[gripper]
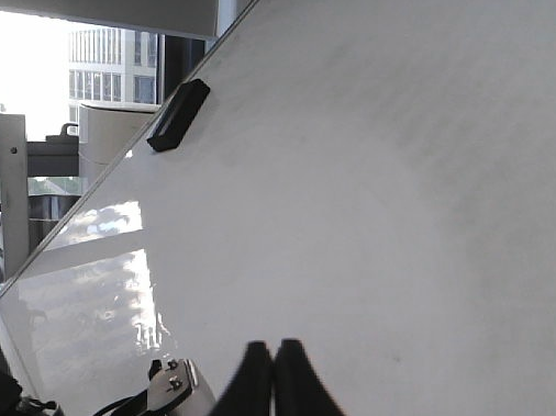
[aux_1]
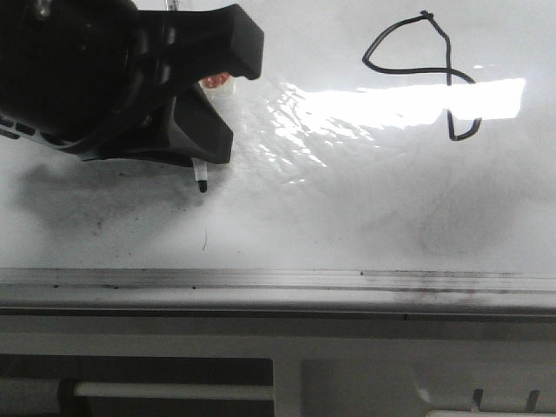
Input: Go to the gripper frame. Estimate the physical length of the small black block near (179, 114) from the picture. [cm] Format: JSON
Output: {"result_cm": 12.1}
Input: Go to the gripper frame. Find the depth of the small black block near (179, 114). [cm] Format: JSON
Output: {"result_cm": 76.4}
